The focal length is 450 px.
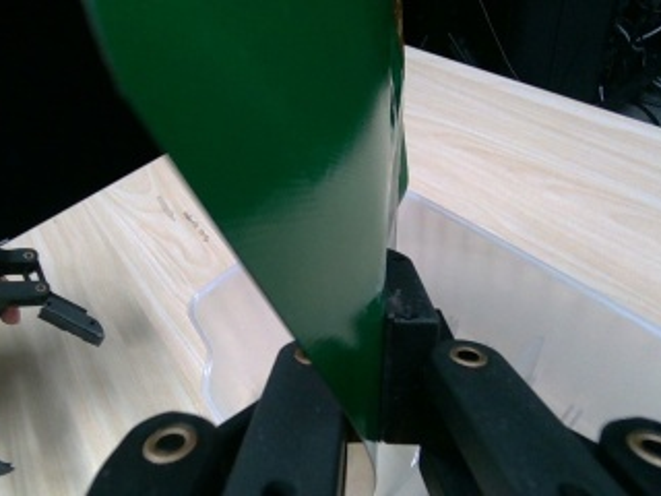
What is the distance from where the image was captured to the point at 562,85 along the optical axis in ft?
4.08

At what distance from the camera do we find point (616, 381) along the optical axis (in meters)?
0.19

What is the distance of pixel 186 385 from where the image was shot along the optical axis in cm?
28.4

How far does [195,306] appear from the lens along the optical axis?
8.42 inches

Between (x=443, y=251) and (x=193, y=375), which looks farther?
(x=193, y=375)

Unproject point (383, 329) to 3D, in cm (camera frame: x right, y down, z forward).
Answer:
(0.9, 1.4, 7.5)

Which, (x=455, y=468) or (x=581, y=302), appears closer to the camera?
(x=455, y=468)

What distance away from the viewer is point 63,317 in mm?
267

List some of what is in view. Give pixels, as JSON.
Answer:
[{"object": "glossy green pouch", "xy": [296, 176]}]

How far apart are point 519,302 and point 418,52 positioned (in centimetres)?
40.1

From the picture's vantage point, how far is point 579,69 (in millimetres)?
1189

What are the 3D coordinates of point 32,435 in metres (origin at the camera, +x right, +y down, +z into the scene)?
(-0.191, 0.120, 0.280)

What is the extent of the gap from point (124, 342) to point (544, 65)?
1.32m

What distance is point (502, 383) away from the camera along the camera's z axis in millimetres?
65

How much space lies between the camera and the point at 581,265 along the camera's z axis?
0.966 ft

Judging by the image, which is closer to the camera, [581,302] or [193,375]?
[581,302]

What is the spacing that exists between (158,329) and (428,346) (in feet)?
0.93

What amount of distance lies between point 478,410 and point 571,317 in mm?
156
